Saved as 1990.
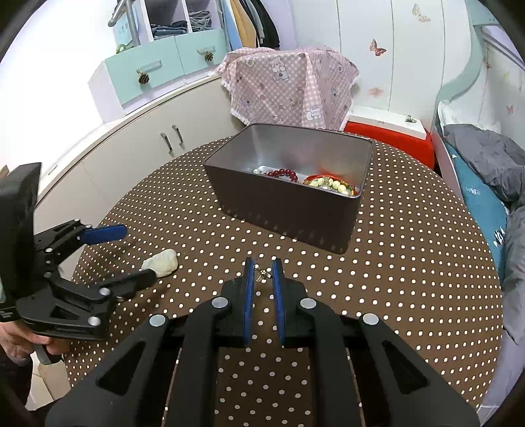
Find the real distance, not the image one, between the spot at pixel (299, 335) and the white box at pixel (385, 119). about 143.0 cm
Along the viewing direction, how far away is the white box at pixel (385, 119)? about 104.5 cm
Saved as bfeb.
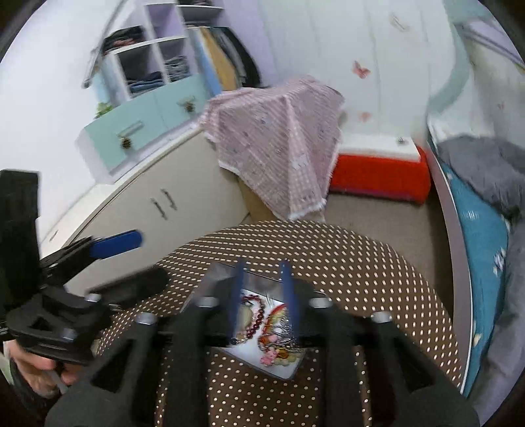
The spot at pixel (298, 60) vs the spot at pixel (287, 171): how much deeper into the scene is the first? about 18.2 cm
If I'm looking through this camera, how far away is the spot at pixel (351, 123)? about 129.0 cm
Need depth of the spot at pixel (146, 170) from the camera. about 72.5 cm
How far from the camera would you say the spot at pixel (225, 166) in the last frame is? about 108.4 cm
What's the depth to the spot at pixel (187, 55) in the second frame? about 85.6 cm
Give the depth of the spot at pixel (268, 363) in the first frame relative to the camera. about 11.5 cm
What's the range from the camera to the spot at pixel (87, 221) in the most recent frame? about 52.6 cm
